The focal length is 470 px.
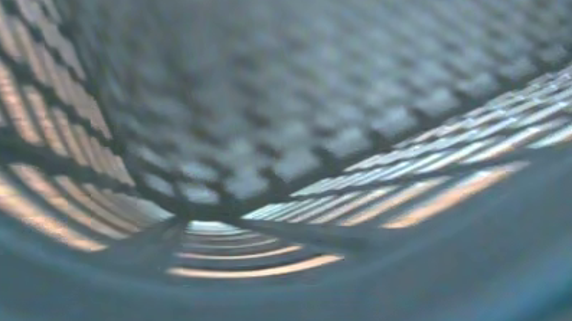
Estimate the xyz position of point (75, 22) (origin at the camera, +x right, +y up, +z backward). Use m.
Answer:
(-0.128, 0.084, -0.285)

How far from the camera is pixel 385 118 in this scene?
31.5 centimetres

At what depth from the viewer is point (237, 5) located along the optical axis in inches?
12.04

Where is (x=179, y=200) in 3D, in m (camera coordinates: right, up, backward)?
(-0.064, -0.024, -0.278)

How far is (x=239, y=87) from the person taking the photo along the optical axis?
297 millimetres

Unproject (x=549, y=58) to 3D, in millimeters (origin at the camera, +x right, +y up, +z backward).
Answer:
(196, 76, -352)

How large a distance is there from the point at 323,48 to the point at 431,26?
0.09 meters

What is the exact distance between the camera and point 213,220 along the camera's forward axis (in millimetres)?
278

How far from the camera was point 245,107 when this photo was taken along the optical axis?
296mm

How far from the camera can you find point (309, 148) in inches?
11.82

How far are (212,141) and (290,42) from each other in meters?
0.08

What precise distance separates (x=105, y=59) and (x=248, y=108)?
0.09 m

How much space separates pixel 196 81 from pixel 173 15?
46mm

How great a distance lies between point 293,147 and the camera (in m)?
0.30

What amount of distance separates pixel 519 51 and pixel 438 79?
0.07m

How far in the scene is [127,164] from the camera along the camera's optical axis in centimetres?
27.5

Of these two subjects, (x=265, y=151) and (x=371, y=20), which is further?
(x=371, y=20)

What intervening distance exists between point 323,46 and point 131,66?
0.12 m

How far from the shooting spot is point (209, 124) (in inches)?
11.42
